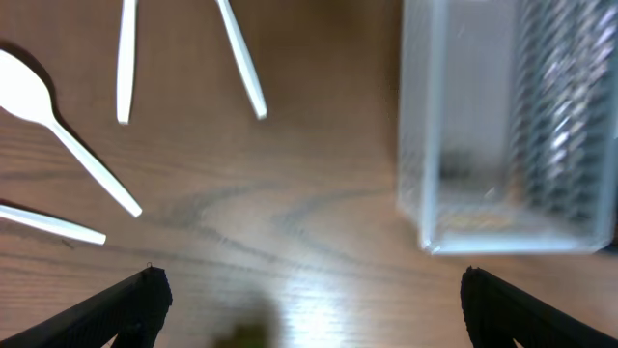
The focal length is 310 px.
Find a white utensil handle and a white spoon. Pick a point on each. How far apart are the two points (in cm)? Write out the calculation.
White utensil handle: at (99, 172), depth ≈ 26.8 cm
White spoon: at (24, 93), depth ≈ 25.1 cm
Offset in the image plane ≈ 8.1 cm
Depth offset = 26.8 − 25.1 = 1.7 cm
Distance = √(offset in the image plane² + depth offset²) = √(8.1² + 1.7²) = 8.3 cm
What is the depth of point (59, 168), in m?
0.265
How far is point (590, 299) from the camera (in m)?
0.323
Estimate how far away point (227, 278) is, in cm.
28.9
